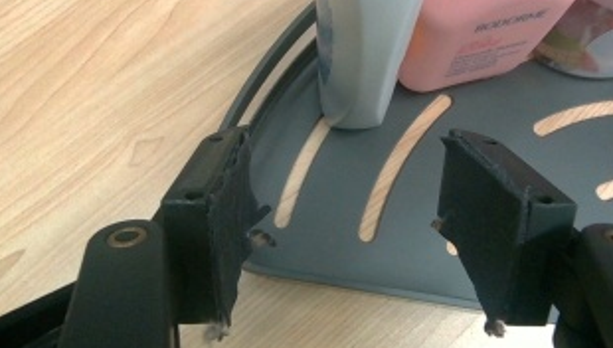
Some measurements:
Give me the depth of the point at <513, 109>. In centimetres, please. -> around 21.7 centimetres
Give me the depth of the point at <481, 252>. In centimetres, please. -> around 9.2 centimetres
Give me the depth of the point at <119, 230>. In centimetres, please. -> around 7.3 centimetres
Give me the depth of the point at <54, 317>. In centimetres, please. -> around 6.8 centimetres
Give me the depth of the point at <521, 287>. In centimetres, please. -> around 8.1 centimetres
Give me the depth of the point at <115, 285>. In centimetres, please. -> around 6.1 centimetres
